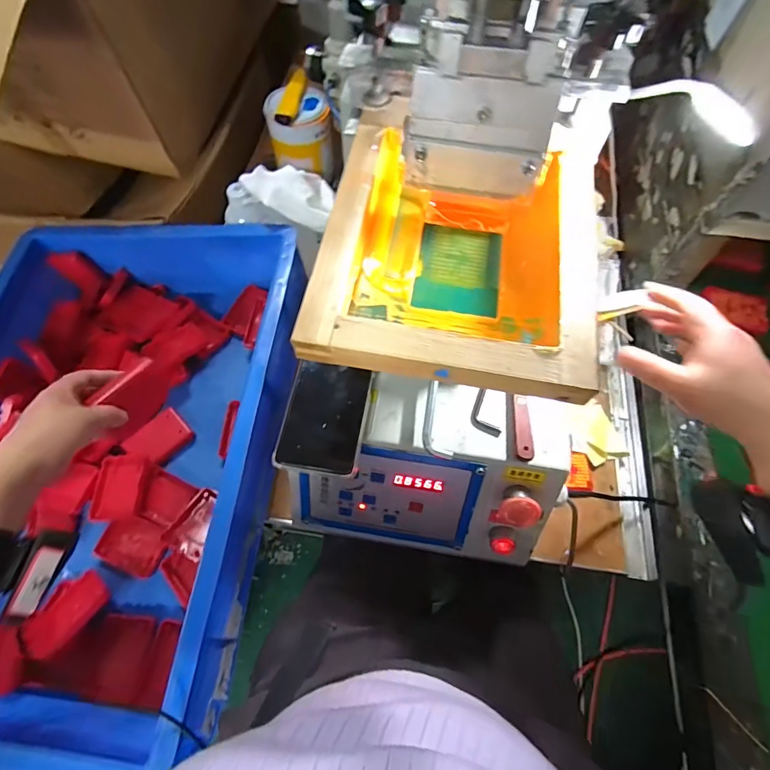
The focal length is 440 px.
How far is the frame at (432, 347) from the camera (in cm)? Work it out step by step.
Edges: (291, 335), (597, 335)
Actual size parallel to the image plane ≈ 24.2 cm
Size in pixels = 597 − 291 = 306 px
Distance = focal length × actual size / size in pixels = 440 × 24.2 / 306 = 34.8 cm
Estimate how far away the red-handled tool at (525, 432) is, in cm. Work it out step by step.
Edges: (522, 396), (525, 462)
Actual size parallel to the image plane ≈ 6.3 cm
Size in pixels = √((525 − 522)² + (462 − 396)²) = 66 px
Distance = focal length × actual size / size in pixels = 440 × 6.3 / 66 = 42.0 cm
